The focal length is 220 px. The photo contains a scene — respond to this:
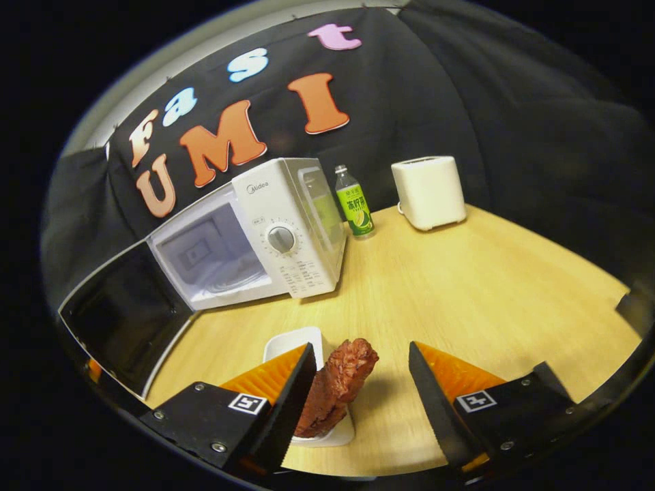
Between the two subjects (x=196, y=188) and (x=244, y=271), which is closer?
(x=244, y=271)

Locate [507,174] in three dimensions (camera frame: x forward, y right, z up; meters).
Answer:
(0.509, 0.597, 0.286)

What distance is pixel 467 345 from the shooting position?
159 mm

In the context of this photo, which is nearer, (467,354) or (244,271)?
(467,354)

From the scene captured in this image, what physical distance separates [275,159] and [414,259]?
28.9cm

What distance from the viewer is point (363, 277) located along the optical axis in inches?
14.38

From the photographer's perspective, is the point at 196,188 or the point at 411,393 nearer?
the point at 411,393

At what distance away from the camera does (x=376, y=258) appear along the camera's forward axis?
1.373 ft

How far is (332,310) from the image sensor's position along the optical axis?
1.011 feet

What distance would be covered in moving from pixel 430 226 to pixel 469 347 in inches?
12.31

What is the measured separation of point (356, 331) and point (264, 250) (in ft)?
0.61

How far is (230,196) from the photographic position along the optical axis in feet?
1.03

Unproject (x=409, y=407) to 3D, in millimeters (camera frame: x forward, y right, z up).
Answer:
(124, 63, -157)

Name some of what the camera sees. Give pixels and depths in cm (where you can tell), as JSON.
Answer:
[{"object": "food", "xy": [338, 385]}, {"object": "bench", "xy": [467, 287], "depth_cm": 23.6}]

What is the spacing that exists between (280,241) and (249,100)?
0.69 meters

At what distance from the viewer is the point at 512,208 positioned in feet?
1.80

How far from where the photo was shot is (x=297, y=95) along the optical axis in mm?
571

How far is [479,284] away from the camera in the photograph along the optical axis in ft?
0.75
